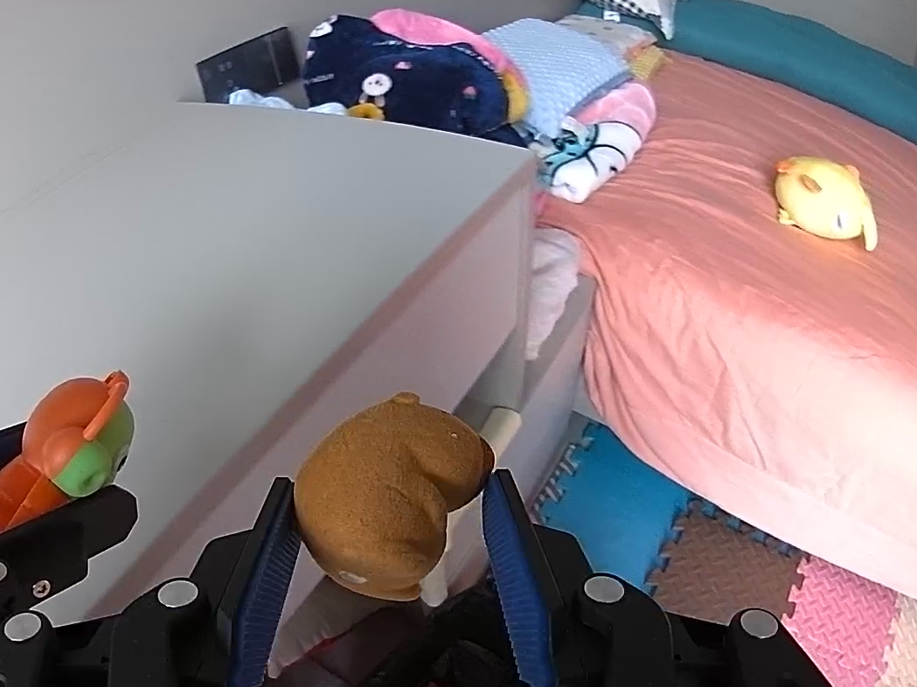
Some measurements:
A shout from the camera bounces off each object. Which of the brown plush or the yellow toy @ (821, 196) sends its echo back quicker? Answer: The brown plush
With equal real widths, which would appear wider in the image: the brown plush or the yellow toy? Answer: The brown plush
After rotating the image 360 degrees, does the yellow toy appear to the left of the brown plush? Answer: No
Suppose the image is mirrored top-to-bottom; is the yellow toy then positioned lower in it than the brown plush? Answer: Yes
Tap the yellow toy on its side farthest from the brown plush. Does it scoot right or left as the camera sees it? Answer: Left
